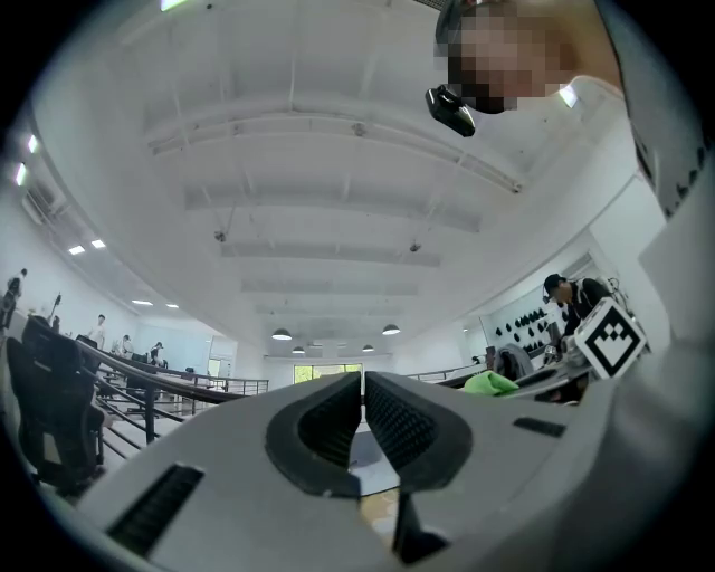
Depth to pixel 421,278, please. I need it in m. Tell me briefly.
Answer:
The picture puts pixel 421,278 at a depth of 4.91 m.
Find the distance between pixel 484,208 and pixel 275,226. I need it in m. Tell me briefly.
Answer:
Pixel 484,208 and pixel 275,226 sit about 4.07 m from each other.
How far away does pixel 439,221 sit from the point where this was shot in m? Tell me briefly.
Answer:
The camera sees pixel 439,221 at a depth of 2.93 m.
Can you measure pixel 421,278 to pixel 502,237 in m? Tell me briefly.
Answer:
The distance separating pixel 421,278 and pixel 502,237 is roughly 2.50 m.
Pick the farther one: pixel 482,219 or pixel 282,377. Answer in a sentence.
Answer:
Of pixel 482,219 and pixel 282,377, the one with the larger depth is pixel 282,377.
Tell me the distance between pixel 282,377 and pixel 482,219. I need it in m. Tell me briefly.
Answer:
As the crow flies, pixel 282,377 to pixel 482,219 is 8.35 m.
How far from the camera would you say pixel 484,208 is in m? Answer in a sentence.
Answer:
In this image, the depth of pixel 484,208 is roughly 2.66 m.
